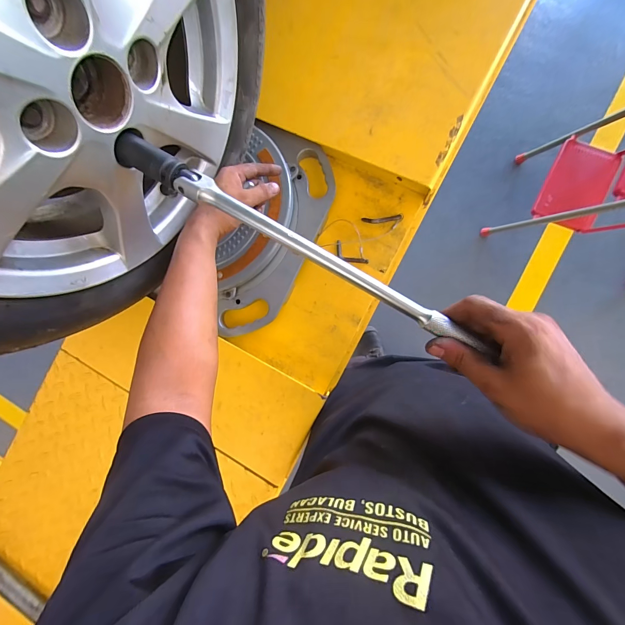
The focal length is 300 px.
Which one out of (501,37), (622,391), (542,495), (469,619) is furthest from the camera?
(622,391)

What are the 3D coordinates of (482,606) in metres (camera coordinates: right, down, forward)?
(0.083, 0.144, 0.149)

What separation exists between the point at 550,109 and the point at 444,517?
5.548ft

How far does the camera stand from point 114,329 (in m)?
0.565

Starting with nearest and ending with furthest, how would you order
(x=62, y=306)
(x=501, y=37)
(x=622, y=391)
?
(x=62, y=306), (x=501, y=37), (x=622, y=391)

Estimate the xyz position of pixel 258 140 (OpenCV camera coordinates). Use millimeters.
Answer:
(-96, -306, 539)

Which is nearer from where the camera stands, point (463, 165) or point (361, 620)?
point (361, 620)

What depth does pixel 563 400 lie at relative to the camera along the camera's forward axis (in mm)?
208

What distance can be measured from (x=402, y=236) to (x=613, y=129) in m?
1.374

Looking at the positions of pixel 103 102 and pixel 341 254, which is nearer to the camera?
pixel 103 102

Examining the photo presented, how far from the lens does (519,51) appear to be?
125.8cm

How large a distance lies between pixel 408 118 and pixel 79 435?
2.656 ft

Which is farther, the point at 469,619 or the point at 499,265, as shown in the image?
the point at 499,265

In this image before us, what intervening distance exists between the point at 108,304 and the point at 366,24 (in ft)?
1.978

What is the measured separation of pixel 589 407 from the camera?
0.680 ft

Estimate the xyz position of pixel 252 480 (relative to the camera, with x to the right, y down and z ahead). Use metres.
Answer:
(-0.101, 0.281, 0.509)

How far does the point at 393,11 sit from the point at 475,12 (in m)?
0.131

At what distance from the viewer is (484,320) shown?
0.799 ft

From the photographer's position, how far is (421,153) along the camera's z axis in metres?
0.500

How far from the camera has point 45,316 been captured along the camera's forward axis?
304 millimetres

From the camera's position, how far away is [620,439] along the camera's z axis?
0.661 ft

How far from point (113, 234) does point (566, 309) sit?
1.534 m

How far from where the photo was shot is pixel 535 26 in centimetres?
126.8
